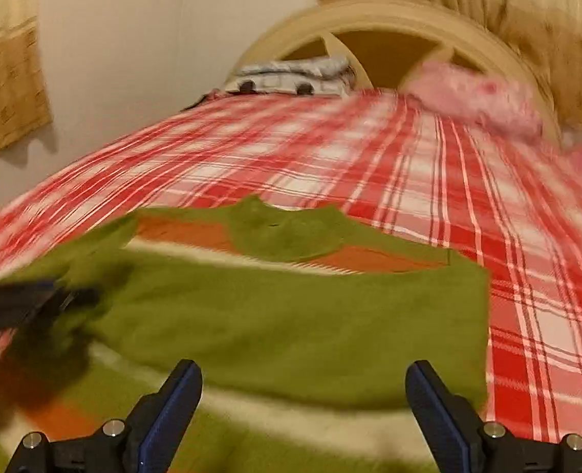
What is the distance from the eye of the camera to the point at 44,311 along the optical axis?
6.49 inches

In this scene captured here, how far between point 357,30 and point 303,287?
1.605 meters

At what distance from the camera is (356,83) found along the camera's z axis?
4.946ft

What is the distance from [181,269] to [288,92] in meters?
1.251

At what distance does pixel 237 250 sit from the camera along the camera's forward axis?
32.1cm

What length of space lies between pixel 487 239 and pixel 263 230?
0.886ft

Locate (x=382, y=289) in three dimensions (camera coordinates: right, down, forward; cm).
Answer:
(7.6, 4.4, 25.1)

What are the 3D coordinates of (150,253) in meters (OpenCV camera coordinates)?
(-0.144, 0.014, 0.300)

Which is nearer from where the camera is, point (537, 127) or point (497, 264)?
point (497, 264)

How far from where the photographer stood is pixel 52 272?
286mm

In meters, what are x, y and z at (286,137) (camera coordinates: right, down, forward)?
(-0.011, -0.223, 0.686)

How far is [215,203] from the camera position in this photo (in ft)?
1.358

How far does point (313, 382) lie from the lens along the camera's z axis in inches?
6.88

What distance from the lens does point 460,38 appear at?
3.765ft

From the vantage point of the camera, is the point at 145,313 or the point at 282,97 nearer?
the point at 145,313

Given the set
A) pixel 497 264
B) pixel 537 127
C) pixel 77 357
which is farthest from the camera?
pixel 537 127

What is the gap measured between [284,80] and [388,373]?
1418 mm

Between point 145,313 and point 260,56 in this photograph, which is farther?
point 260,56

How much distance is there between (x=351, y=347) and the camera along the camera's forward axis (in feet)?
0.644

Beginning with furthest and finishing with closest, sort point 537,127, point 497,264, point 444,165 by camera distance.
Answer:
1. point 537,127
2. point 444,165
3. point 497,264

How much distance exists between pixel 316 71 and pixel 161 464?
1467 millimetres

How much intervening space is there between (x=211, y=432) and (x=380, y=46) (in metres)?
1.702

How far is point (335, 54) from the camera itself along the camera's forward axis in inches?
57.80
